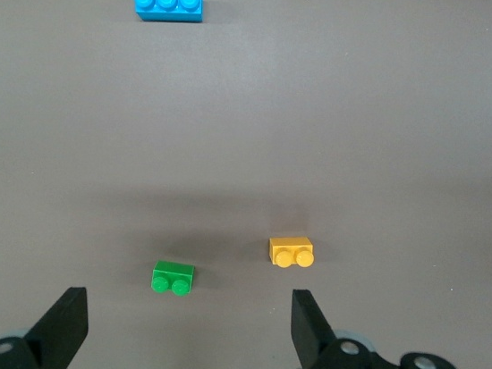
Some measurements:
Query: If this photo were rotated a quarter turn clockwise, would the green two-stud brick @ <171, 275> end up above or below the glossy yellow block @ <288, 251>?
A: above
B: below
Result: A: above
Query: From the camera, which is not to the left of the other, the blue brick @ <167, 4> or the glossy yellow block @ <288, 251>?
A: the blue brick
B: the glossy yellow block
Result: B: the glossy yellow block
